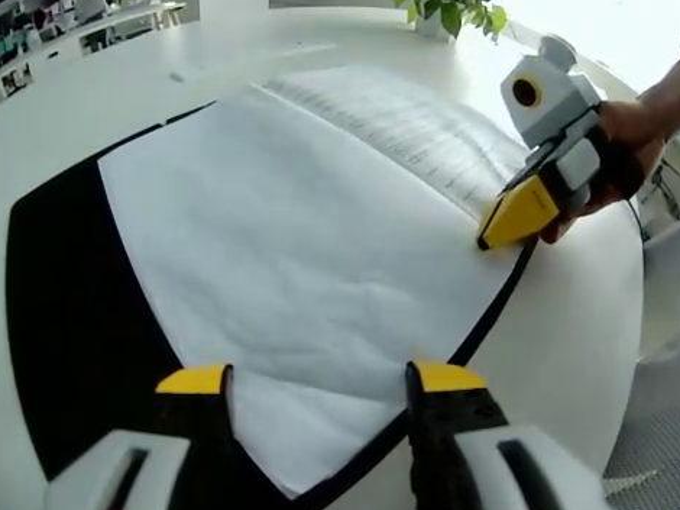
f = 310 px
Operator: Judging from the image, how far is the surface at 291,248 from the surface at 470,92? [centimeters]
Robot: 39.7 centimetres.
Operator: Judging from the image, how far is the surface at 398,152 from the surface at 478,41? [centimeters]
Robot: 102.6 centimetres.
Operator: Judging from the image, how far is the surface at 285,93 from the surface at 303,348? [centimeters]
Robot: 25.1 centimetres.
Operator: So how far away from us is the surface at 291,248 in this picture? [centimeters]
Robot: 16.5 centimetres.
